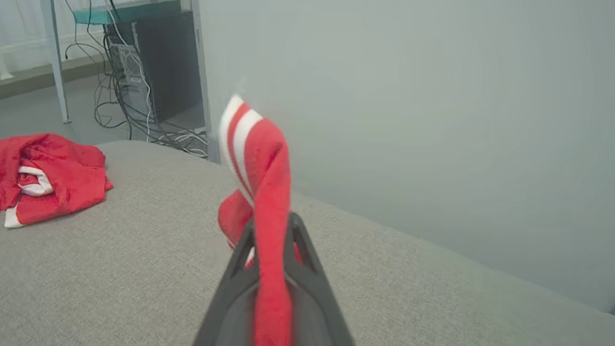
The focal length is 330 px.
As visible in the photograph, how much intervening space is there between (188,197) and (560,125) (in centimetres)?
54.8

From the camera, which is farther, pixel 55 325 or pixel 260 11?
pixel 260 11

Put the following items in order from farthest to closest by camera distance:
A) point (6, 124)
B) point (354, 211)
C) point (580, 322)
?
point (6, 124)
point (354, 211)
point (580, 322)

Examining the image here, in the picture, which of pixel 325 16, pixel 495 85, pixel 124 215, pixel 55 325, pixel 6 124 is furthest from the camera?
pixel 6 124

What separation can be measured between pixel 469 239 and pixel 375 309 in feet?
1.507

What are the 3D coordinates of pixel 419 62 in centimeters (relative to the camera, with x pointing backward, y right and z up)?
(-59.1, 18.5, 18.4)

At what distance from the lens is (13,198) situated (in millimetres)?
379

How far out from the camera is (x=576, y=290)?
0.615 meters

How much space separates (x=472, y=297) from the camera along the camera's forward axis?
32.8 cm

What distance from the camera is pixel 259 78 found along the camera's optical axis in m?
0.775

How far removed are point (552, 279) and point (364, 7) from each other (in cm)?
58.8

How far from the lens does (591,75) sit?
1.603ft

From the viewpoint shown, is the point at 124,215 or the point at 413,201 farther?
the point at 413,201

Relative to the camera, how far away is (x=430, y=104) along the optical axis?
0.612 m

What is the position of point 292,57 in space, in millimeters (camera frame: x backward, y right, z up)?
(-709, -33, 239)

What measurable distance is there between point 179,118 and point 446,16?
1.483 metres

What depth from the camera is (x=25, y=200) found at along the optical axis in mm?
384

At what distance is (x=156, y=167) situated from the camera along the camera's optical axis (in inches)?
19.66

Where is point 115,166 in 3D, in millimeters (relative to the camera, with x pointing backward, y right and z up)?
(-489, -300, 11)

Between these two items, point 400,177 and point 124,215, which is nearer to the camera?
point 124,215

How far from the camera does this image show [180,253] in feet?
1.096

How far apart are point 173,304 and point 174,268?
1.77 inches

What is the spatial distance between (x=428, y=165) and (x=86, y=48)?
2.057 meters
